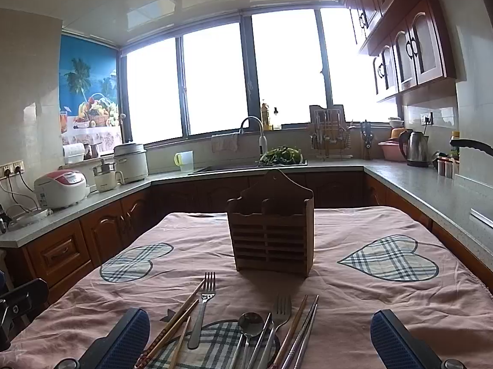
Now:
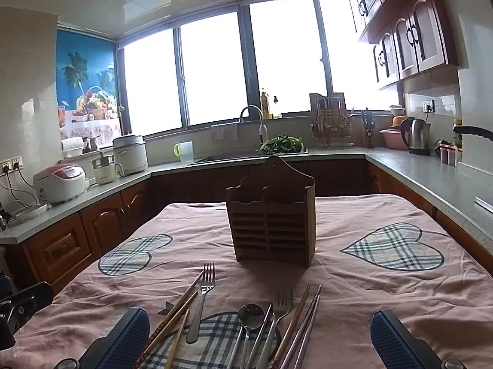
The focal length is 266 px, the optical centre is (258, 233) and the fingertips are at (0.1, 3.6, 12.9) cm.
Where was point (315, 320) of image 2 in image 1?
[313, 328]
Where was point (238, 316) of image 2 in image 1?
[238, 324]
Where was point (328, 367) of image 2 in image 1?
out of view
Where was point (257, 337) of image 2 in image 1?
[256, 344]
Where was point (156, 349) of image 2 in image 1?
[158, 355]
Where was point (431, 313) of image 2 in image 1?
[424, 322]
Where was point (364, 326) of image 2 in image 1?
[360, 334]
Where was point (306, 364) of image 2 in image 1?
out of view
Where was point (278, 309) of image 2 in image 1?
[277, 318]
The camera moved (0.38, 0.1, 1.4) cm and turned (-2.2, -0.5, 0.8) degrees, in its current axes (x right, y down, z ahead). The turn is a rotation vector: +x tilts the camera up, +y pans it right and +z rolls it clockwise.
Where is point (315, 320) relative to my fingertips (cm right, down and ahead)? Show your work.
Match in image 1: (313, 328)
Lens distortion: small
Without the rotation = (313, 328) rotated by (2.2, 0.5, -0.8) degrees = (316, 316)
Shift in y = 316 - 320 = -4 px, too small to triangulate
Depth ~ 32.1 cm
Right of the camera ~ 7.3 cm
Down from the camera ~ 11.2 cm
From the fingertips = (right, down, depth) - fingertips = (7.3, 11.2, 32.1) - (0.1, 3.6, 12.9) = (7.2, 7.6, 19.2) cm
If I closed now, would that point be between the fingertips? no
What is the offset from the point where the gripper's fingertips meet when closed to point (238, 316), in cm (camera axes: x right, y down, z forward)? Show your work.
Match in image 1: (238, 324)
Lens distortion: small
Without the rotation = (238, 324) rotated by (2.2, 0.5, -0.8) degrees = (242, 313)
Shift in x = 242 - 238 = 4 px, too small to triangulate
Depth ~ 32.8 cm
Right of the camera ~ -2.6 cm
Down from the camera ~ 10.8 cm
From the fingertips = (right, down, depth) - fingertips = (-2.6, 10.8, 32.8) - (0.1, 3.6, 12.9) = (-2.7, 7.2, 19.9) cm
If I closed now, would that point be between the fingertips? no
